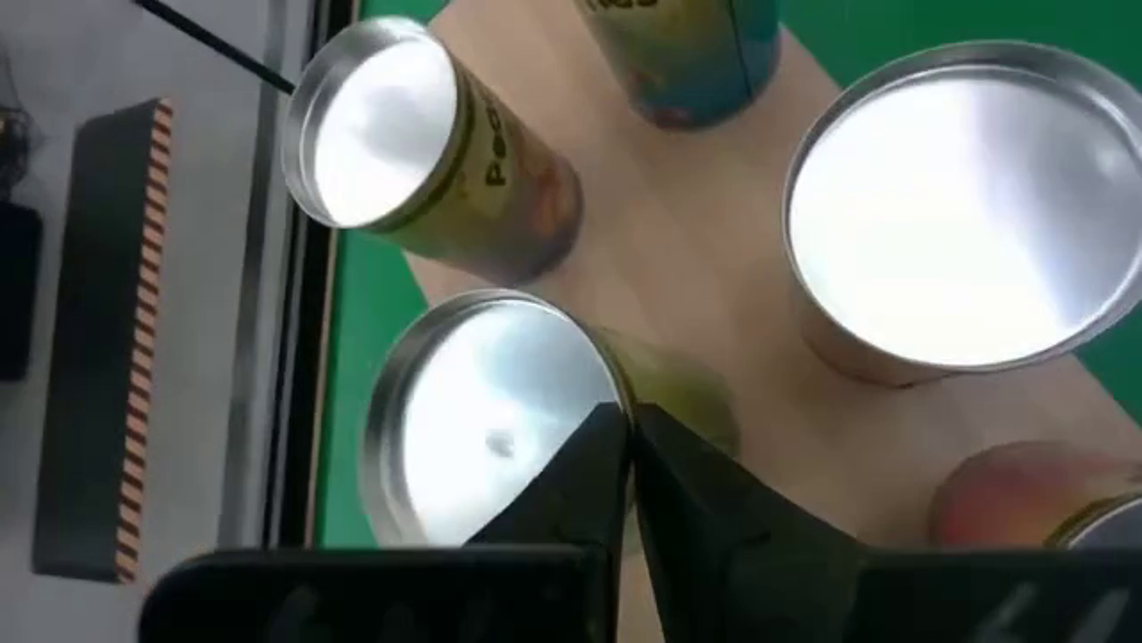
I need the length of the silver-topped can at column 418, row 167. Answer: 4.4in.
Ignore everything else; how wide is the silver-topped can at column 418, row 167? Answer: 2.4in.
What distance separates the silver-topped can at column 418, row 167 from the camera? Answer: 6.5in.
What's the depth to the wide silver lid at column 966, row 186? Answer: 4.5in.
